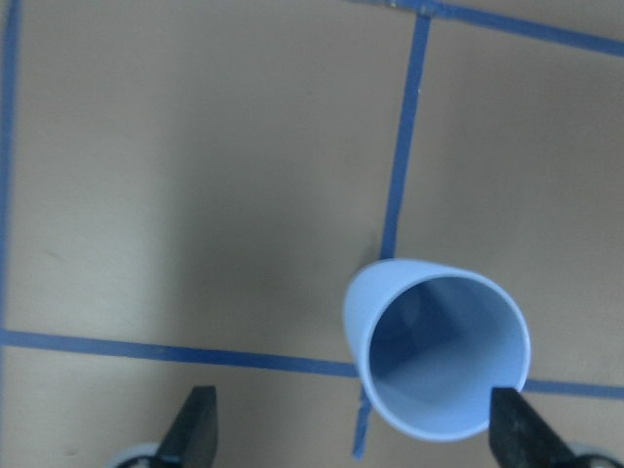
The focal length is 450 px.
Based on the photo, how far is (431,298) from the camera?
303mm

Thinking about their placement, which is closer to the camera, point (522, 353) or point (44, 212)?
point (522, 353)

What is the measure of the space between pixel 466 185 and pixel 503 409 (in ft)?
0.659

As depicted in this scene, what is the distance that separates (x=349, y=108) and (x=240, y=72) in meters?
0.073

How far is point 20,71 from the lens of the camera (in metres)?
0.273

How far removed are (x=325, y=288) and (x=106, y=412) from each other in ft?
0.546

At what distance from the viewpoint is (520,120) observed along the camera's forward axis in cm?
30.9

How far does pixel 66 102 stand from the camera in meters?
0.278

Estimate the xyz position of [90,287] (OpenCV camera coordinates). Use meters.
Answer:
(-0.144, 0.033, 0.290)

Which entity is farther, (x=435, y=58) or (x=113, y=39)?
(x=435, y=58)

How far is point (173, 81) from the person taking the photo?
28.3cm

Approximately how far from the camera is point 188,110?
28.6cm

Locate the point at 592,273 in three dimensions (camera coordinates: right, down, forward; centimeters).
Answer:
(20.0, 2.7, 32.6)

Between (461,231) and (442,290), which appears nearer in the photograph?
(442,290)

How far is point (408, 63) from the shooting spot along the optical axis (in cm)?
29.8

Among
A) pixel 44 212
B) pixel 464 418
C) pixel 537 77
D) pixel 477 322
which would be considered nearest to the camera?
pixel 464 418

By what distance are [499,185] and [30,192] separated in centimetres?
30.6

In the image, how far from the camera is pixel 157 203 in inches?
11.40

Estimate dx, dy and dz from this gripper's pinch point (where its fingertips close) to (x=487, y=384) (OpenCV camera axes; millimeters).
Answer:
(76, 19, 71)

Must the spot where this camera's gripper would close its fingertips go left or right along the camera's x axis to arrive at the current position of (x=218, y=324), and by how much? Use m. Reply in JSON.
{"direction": "left", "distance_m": 0.076}

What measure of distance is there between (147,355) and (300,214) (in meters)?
0.137

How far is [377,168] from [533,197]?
113 millimetres

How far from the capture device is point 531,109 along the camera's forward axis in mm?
309

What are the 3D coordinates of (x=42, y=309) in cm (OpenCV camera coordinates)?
(-17.4, 4.7, 28.8)

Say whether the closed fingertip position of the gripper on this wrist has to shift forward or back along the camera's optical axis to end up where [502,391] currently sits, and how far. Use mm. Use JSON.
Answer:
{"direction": "back", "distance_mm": 21}

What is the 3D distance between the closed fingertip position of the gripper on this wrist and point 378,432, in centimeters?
18.2

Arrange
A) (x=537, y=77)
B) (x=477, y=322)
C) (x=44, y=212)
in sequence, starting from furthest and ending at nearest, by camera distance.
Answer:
1. (x=537, y=77)
2. (x=44, y=212)
3. (x=477, y=322)
